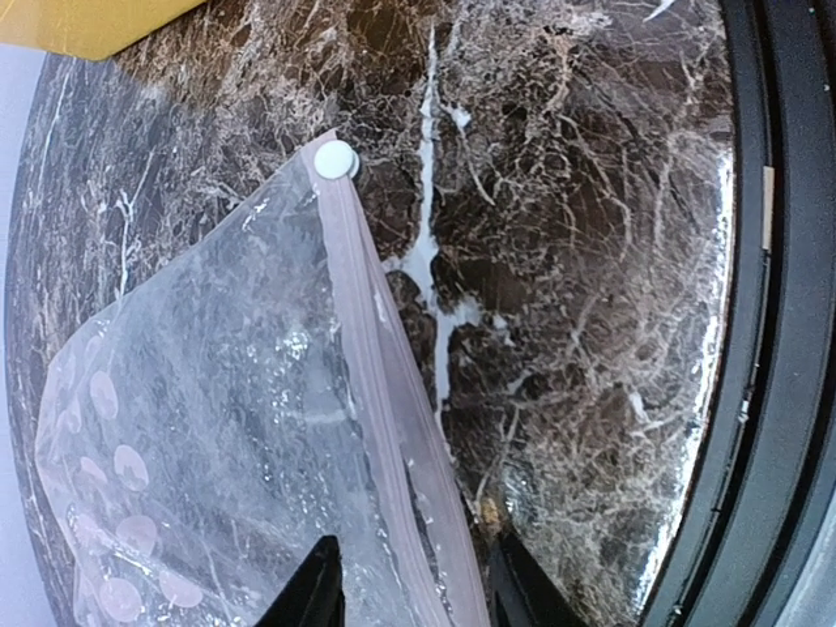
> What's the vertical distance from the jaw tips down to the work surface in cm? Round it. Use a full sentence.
To bring its tips level with the work surface, the hand must descend 7 centimetres.
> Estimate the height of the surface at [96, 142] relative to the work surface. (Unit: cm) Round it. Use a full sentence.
Measured up from the work surface, the surface at [96, 142] is at 0 centimetres.
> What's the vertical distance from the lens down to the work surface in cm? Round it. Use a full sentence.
The lens's height over the work surface is 15 centimetres.
